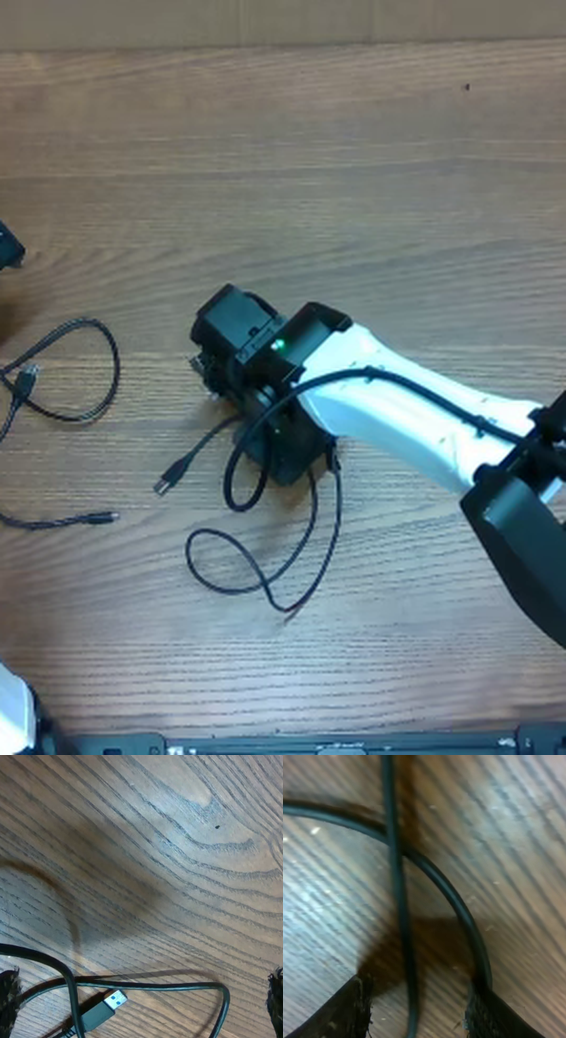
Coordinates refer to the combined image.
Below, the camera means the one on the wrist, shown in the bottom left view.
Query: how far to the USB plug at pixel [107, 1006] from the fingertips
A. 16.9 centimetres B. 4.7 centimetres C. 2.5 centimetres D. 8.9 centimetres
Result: D
